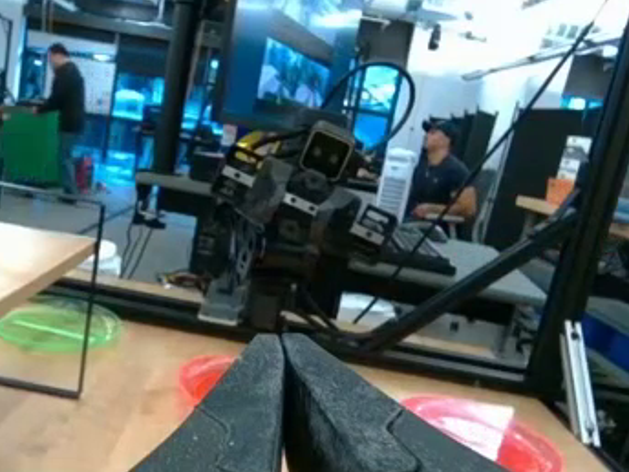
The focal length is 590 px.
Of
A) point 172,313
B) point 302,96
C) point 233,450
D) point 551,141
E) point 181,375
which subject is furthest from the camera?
point 551,141

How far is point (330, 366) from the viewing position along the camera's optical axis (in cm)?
8.8

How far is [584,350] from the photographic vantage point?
76.2 cm

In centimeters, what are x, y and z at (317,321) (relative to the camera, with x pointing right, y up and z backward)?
(0.1, -12.1, -84.7)

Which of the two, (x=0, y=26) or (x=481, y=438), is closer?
(x=481, y=438)

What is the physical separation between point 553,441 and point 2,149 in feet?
15.237

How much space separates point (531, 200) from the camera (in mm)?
3345

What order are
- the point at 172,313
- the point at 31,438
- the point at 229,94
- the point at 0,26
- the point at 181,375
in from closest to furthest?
the point at 31,438 → the point at 181,375 → the point at 172,313 → the point at 229,94 → the point at 0,26

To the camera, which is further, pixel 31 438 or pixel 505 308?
pixel 505 308

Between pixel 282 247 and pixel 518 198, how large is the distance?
2.924 metres

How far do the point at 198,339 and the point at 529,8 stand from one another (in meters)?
5.423

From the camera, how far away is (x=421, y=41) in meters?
5.487

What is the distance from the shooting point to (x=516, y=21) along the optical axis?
5.379m

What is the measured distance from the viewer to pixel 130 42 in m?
5.072

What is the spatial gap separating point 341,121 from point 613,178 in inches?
13.24

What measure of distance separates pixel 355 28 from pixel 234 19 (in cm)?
67.6

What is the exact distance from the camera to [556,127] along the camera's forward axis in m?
3.721

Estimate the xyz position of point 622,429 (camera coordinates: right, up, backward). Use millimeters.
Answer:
(387, -247, -799)

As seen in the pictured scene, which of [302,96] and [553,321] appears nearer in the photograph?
[553,321]

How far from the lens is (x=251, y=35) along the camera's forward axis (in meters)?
1.062

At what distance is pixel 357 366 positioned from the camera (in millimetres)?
753

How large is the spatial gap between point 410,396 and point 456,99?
5.189 metres

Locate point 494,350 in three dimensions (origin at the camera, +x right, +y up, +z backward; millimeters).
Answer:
(280, -182, -978)
